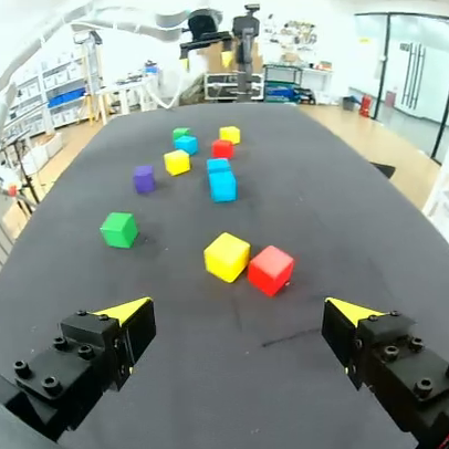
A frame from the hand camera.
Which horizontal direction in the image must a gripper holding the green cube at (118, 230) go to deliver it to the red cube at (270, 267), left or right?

Right

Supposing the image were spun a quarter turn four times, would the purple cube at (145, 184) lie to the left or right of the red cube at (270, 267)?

Left

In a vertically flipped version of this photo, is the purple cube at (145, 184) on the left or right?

Left

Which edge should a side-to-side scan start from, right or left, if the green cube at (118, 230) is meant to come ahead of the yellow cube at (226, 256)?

Left

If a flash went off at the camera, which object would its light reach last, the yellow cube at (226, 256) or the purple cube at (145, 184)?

The purple cube

